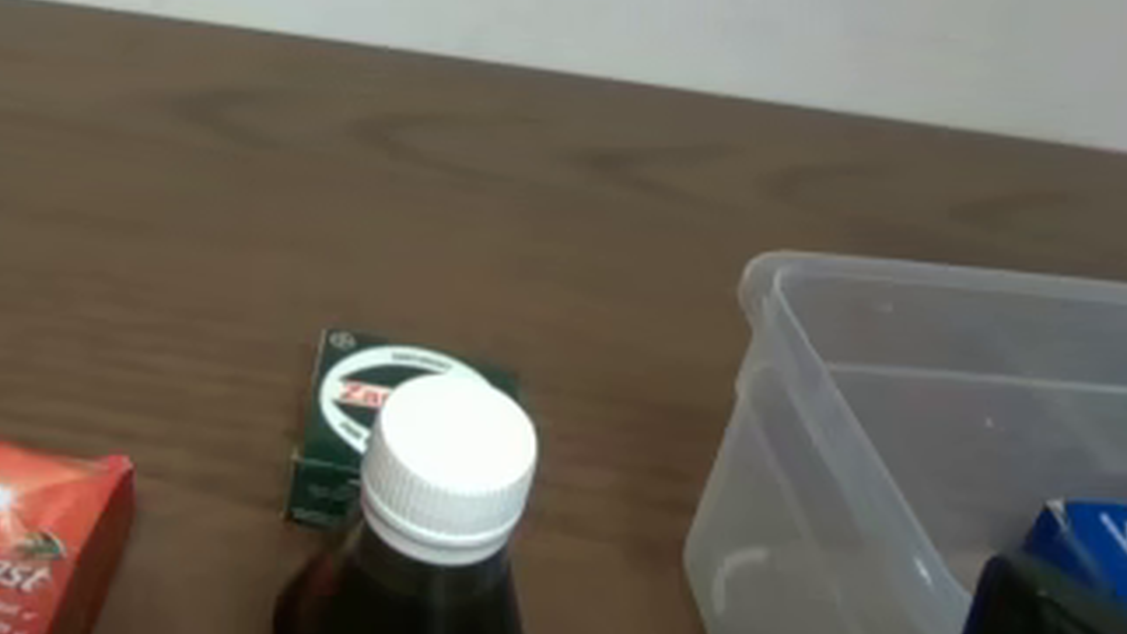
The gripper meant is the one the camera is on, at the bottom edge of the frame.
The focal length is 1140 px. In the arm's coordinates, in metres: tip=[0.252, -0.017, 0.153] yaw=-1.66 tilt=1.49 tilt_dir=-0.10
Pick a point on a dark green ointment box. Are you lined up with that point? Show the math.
Dark green ointment box: at (369, 362)
Where the gripper would land if it went straight down: below the picture
Error right in the picture ~ 0.017 m
Error up in the picture ~ 0.208 m
Picture right, in the arm's axes = (cos(yaw), sin(yaw)) = (cos(-1.66), sin(-1.66)) = (-0.089, -0.996)
Picture up, in the arm's axes = (-sin(yaw), cos(yaw)) = (0.996, -0.089)
Move = error right * picture right + error up * picture up = 0.017 * (-0.089, -0.996) + 0.208 * (0.996, -0.089) = (0.206, -0.035) m
Target = tip + move = (0.252, -0.017) + (0.206, -0.035) = (0.458, -0.052) m
Distance to move = sqrt(0.206**2 + (-0.035)**2) = 0.209 m
Lined up (within 0.02 m)? 0.209 >= 0.02, so no
